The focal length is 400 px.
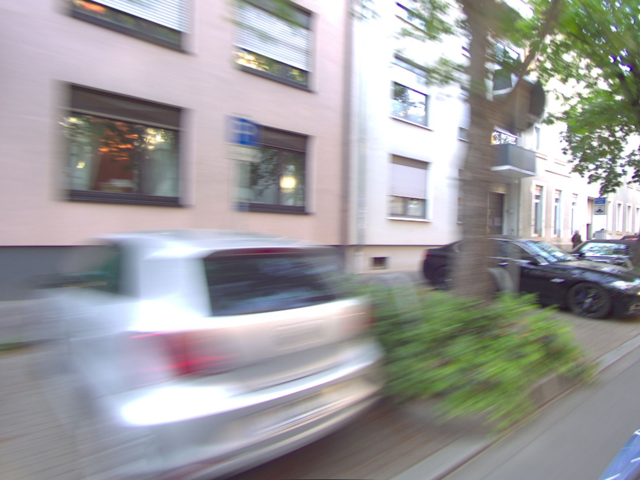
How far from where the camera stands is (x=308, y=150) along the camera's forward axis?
10171 mm

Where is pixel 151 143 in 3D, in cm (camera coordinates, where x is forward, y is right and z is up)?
(825, -347, 191)

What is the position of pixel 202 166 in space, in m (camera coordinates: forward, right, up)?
(8.30, -2.44, 1.47)

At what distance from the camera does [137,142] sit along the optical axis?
25.0ft

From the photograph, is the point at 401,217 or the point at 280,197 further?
the point at 401,217

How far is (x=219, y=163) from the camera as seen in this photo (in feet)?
28.0

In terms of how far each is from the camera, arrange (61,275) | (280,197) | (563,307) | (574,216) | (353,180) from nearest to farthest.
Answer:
(61,275)
(563,307)
(280,197)
(353,180)
(574,216)

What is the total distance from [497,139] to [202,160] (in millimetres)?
6081

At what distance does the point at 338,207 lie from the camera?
421 inches

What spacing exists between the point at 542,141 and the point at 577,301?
1477 cm

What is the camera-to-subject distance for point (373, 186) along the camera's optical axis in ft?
37.8

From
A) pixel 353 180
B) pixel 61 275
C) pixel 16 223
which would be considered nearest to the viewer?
pixel 61 275

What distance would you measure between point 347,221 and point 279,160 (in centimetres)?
244

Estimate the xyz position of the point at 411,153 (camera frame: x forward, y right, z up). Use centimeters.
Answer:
(1255, 291, 264)

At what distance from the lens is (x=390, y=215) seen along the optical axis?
470 inches

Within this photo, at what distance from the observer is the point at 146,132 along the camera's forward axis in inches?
306

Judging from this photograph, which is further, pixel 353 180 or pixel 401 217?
pixel 401 217

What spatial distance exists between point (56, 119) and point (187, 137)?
2.24 metres

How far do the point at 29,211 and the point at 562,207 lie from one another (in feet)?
75.3

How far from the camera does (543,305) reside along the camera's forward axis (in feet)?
26.5

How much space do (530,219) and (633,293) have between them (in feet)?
41.2

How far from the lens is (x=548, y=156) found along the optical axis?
1934cm

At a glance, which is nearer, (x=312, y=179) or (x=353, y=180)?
(x=312, y=179)
